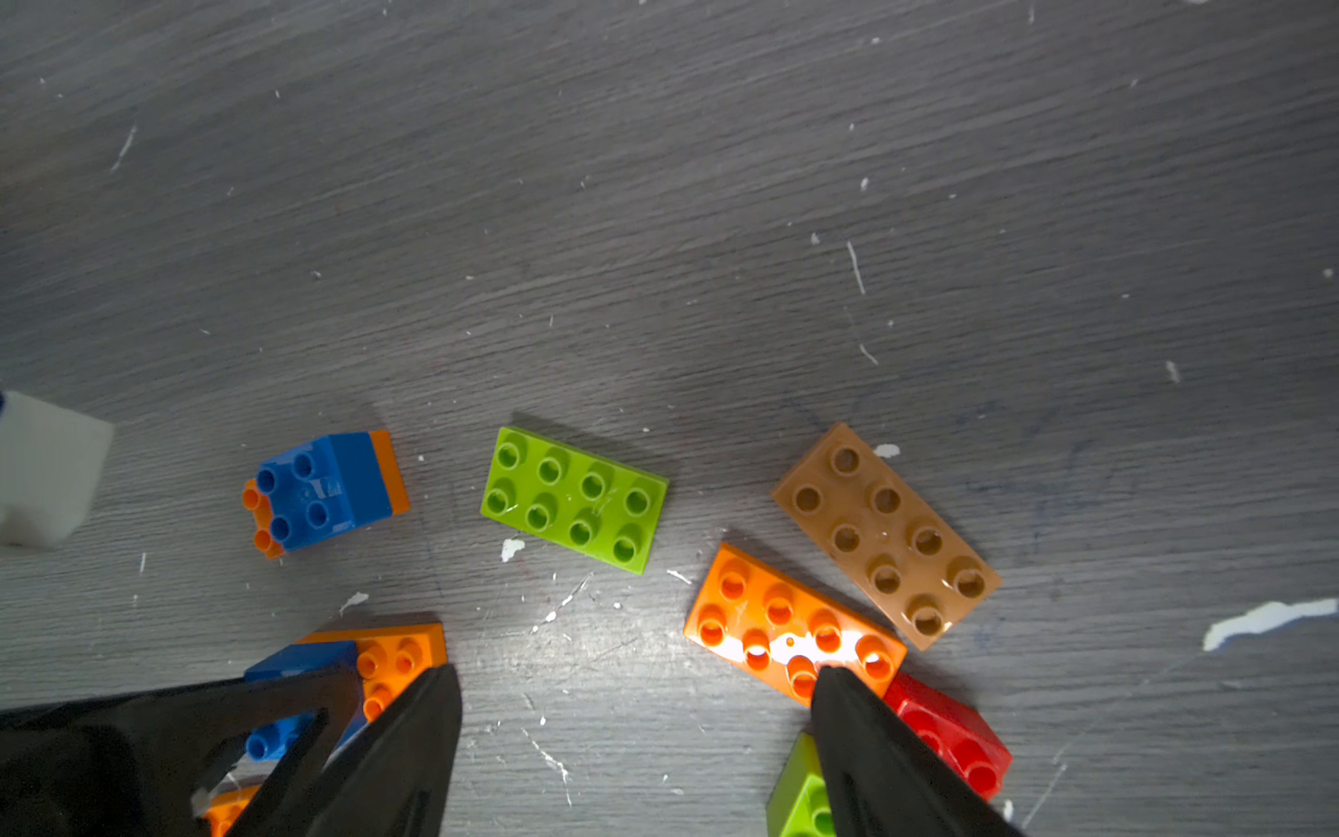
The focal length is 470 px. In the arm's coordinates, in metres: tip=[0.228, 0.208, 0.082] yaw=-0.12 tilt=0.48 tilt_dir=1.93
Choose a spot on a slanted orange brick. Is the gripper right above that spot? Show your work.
Slanted orange brick: at (760, 620)
Going straight down, the gripper lands at: (701, 568)
Offset right in the picture ≈ 0.021 m
Offset up in the picture ≈ -0.012 m
Picture right, in the arm's axes = (cos(yaw), sin(yaw)) = (cos(-0.12), sin(-0.12)) = (0.993, -0.120)
Picture up, in the arm's axes = (-sin(yaw), cos(yaw)) = (0.120, 0.993)
Move = offset right × picture right + offset up × picture up = 0.021 × (0.993, -0.120) + (-0.012) × (0.120, 0.993) = (0.019, -0.014) m
Goal = tip + move = (0.228, 0.208) + (0.019, -0.014) = (0.247, 0.194) m
Distance to move = √(0.019² + (-0.014)²) = 0.024 m
Lined up (within 0.02 m)? 0.024 ≥ 0.02, so no
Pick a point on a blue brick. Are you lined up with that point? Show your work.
Blue brick: at (323, 483)
Going straight down, the gripper lands at: (701, 568)
Offset right in the picture ≈ -0.126 m
Offset up in the picture ≈ 0.027 m
Picture right, in the arm's axes = (cos(yaw), sin(yaw)) = (cos(-0.12), sin(-0.12)) = (0.993, -0.120)
Picture up, in the arm's axes = (-sin(yaw), cos(yaw)) = (0.120, 0.993)
Move = offset right × picture right + offset up × picture up = -0.126 × (0.993, -0.120) + 0.027 × (0.120, 0.993) = (-0.122, 0.042) m
Goal = tip + move = (0.228, 0.208) + (-0.122, 0.042) = (0.106, 0.250) m
Distance to move = √((-0.122)² + 0.042²) = 0.129 m
Lined up (within 0.02 m)? 0.129 ≥ 0.02, so no
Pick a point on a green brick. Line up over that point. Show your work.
Green brick: at (565, 495)
Going straight down, the gripper lands at: (701, 568)
Offset right in the picture ≈ -0.046 m
Offset up in the picture ≈ 0.024 m
Picture right, in the arm's axes = (cos(yaw), sin(yaw)) = (cos(-0.12), sin(-0.12)) = (0.993, -0.120)
Picture up, in the arm's axes = (-sin(yaw), cos(yaw)) = (0.120, 0.993)
Move = offset right × picture right + offset up × picture up = -0.046 × (0.993, -0.120) + 0.024 × (0.120, 0.993) = (-0.043, 0.029) m
Goal = tip + move = (0.228, 0.208) + (-0.043, 0.029) = (0.185, 0.237) m
Distance to move = √((-0.043)² + 0.029²) = 0.052 m
Lined up before the move (within 0.02 m)? 0.052 ≥ 0.02, so no
